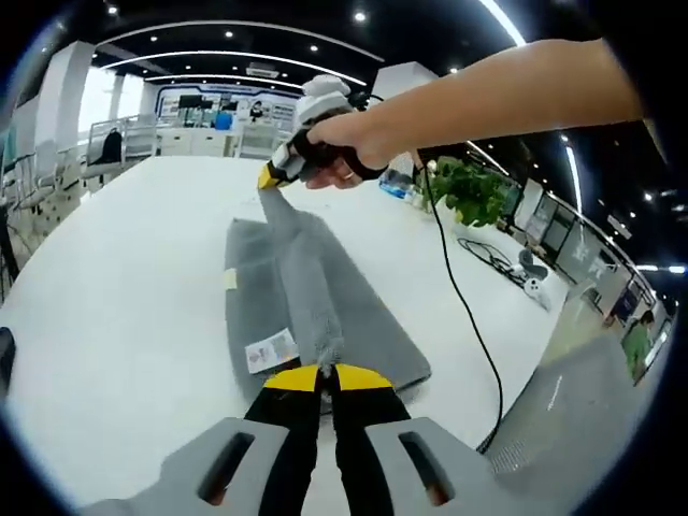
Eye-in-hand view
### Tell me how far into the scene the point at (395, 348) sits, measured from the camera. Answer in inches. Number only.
9

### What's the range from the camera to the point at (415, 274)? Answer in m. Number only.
0.41

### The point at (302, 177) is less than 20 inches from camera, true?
Yes.

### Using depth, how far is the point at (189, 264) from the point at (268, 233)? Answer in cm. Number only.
15

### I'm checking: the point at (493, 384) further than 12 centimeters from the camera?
Yes.

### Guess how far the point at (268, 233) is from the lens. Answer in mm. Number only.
384

